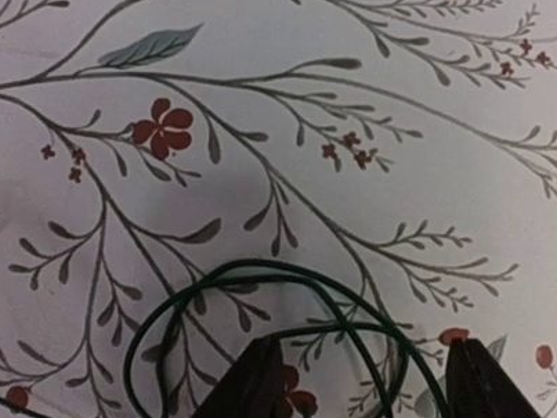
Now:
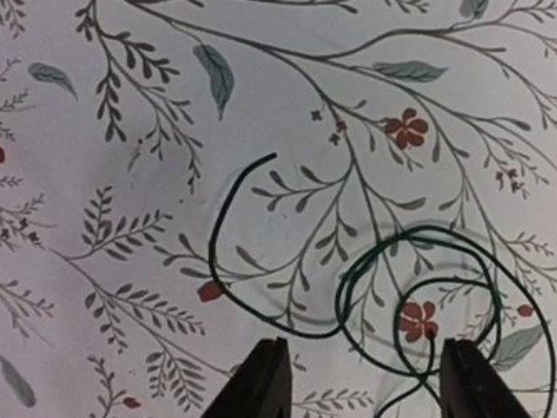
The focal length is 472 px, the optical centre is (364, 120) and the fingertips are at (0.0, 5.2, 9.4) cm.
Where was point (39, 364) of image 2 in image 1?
out of view
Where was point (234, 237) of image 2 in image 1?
[12, 331]
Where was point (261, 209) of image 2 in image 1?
[25, 289]
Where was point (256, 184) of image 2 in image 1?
[11, 260]
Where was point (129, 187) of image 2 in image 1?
out of view
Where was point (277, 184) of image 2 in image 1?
[30, 254]
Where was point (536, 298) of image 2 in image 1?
[466, 313]
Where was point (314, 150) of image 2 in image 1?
[57, 197]
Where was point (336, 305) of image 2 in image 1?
[151, 395]
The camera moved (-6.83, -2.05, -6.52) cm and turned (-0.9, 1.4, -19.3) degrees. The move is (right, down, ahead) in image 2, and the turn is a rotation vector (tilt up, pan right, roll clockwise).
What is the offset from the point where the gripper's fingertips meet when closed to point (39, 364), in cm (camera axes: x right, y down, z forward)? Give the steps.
Match in image 1: out of view, so can't triangulate
Depth by eye ≈ 13.8 cm
Right of the camera ≈ -12.8 cm
Down from the camera ≈ 9.6 cm
Offset = (right, down, depth) - fingertips = (-12.8, 9.6, 13.8) - (0.0, 5.2, 9.4) = (-12.8, 4.4, 4.4) cm
If I closed now, would that point be between the fingertips? no
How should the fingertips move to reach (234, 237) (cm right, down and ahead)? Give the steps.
Match in image 1: (12, 331)
Lens distortion: too large to triangulate
Depth by eye ≈ 16.1 cm
Right of the camera ≈ -4.7 cm
Down from the camera ≈ 4.2 cm
Offset = (right, down, depth) - fingertips = (-4.7, 4.2, 16.1) - (0.0, 5.2, 9.4) = (-4.7, -1.0, 6.7) cm
If I closed now, would that point be between the fingertips? no
